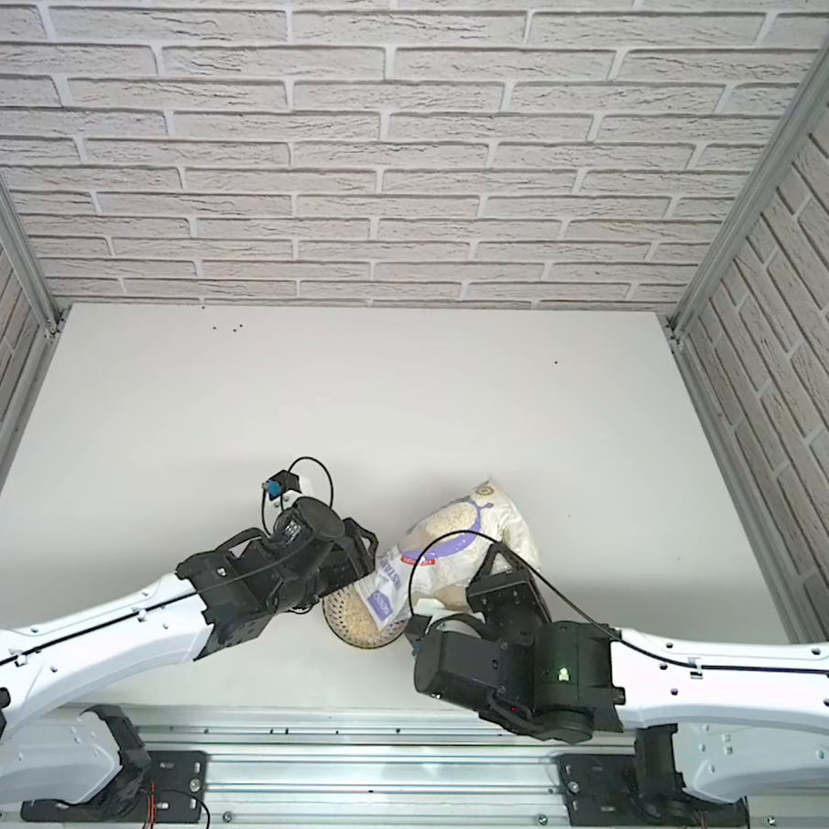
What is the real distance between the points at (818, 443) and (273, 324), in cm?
86.3
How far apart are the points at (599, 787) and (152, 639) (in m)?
0.56
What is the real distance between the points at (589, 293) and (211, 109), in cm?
74.5
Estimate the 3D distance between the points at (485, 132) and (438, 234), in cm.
19.4
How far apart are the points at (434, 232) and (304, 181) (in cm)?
23.7
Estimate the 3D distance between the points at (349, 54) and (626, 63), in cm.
37.7
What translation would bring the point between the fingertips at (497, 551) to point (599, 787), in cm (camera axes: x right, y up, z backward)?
11.1, -26.2, 1.3
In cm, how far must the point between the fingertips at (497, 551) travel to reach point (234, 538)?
30.9
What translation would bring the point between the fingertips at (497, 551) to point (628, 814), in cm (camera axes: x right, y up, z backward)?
13.8, -28.3, 2.7
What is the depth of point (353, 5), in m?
0.84
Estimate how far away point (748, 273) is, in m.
1.08
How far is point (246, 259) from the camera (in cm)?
116.4
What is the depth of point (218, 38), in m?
0.87
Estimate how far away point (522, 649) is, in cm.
58.3
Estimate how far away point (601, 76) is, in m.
0.92
